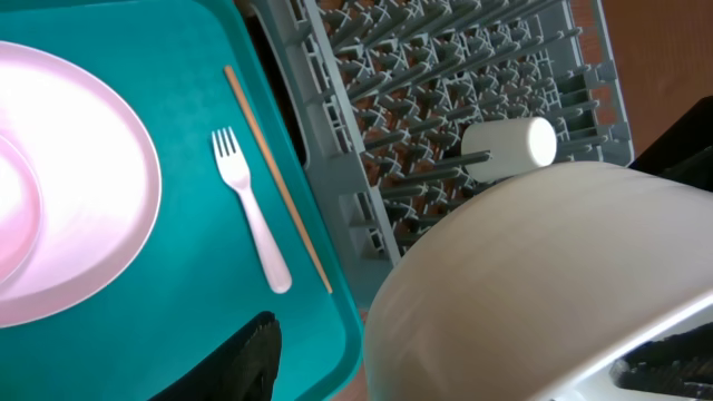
From the end effector's own viewpoint, up or down to point at the teal tray located at (x=107, y=351)? -> down
Tell me whether the fork located at (x=231, y=162) sits left of the fingers. True or false? -> true
wrist camera: gripper needs up or down to point at the chopstick located at (x=228, y=71)? -> up
What is the full left/right, up/down, forward/back move of the jaws toward the plate located at (x=70, y=123)? -> left by 21.1 centimeters / up by 0.8 centimeters / forward by 19.1 centimeters
Sideways move to line up with the chopstick located at (x=228, y=71), please. -> left by 11.7 centimeters
Is the teal tray located at (x=107, y=351) on the left or right of the gripper as seen in the photo? -> left
